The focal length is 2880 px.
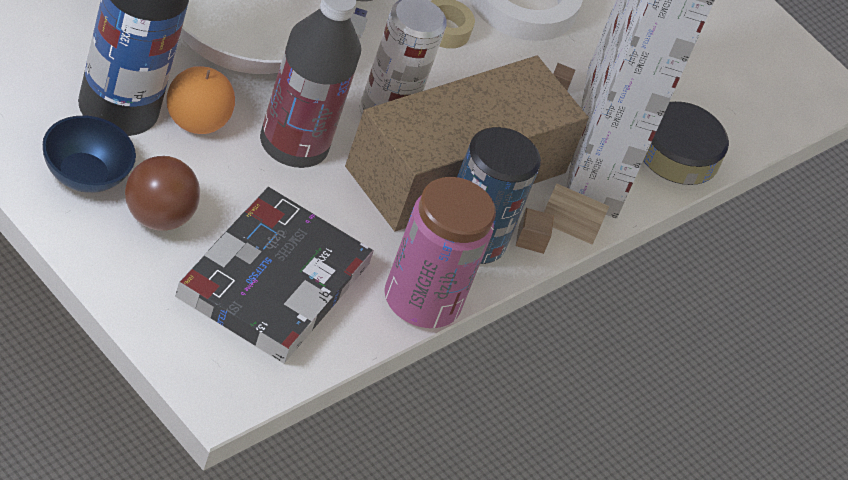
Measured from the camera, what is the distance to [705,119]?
2.795 meters

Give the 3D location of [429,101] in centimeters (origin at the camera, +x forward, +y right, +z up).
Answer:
(265.2, 0.5, 12.8)

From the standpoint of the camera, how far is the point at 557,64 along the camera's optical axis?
9.245ft

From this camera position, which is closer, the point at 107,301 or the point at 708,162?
the point at 107,301

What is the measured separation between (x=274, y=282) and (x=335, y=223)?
12.0 cm

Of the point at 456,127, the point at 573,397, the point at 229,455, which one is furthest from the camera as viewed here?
the point at 573,397

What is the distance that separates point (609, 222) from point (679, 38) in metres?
0.240

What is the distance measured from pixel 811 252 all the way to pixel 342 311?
140.5cm

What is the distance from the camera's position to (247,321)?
250.0cm

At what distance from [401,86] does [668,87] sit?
0.255m

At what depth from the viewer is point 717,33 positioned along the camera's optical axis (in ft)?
9.632

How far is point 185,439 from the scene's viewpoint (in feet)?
8.035

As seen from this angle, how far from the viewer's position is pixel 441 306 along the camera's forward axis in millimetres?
2548

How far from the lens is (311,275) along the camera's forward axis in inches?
100.54

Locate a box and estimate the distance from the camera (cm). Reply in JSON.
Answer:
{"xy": [274, 274], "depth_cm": 254.4}

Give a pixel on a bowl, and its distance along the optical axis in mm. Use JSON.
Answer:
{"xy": [88, 153], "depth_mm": 2608}

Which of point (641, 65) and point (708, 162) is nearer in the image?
point (641, 65)

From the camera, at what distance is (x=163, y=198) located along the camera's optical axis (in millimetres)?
2526

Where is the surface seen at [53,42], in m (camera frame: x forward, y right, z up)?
(2.695, -0.347, 0.185)
